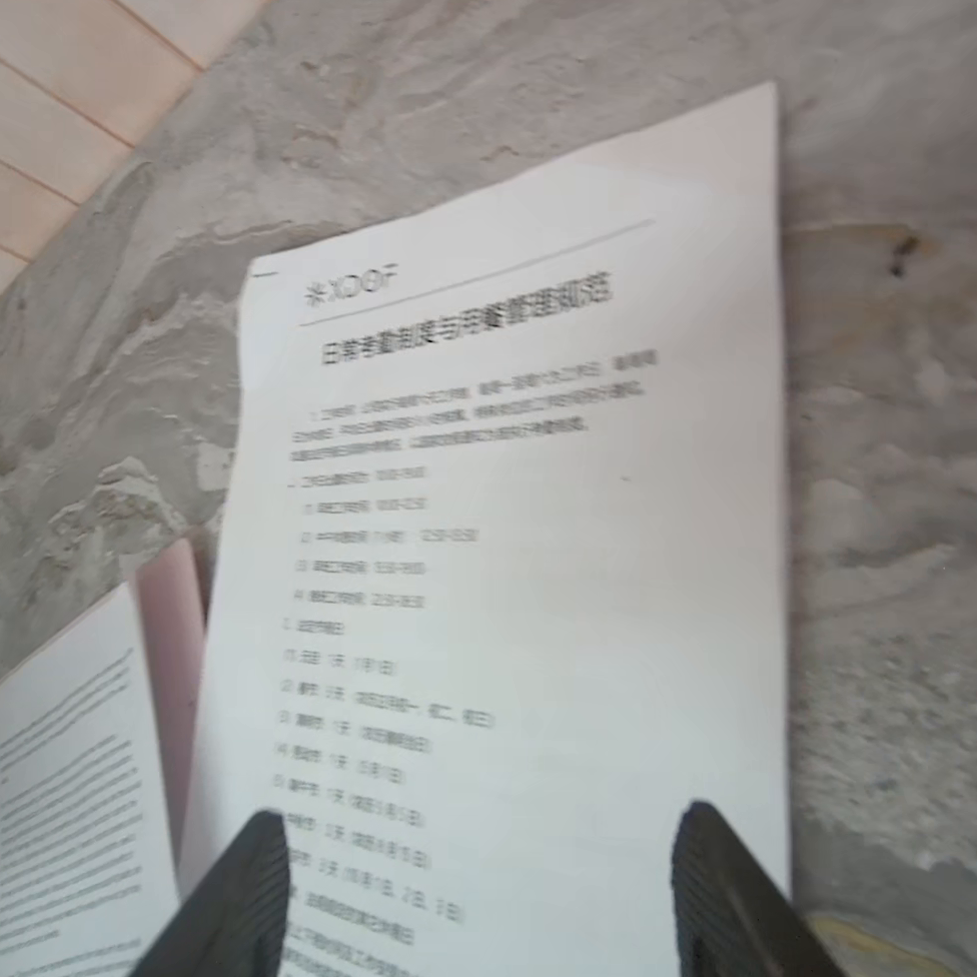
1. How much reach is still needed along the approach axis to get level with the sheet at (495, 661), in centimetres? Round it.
About 9 centimetres.
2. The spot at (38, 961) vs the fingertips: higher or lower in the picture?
In the picture, the spot at (38, 961) appears lower than the fingertips.
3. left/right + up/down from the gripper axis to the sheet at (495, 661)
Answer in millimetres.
You'd move 11 millimetres to the right and 47 millimetres down.
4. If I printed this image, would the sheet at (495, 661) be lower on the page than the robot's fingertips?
No.
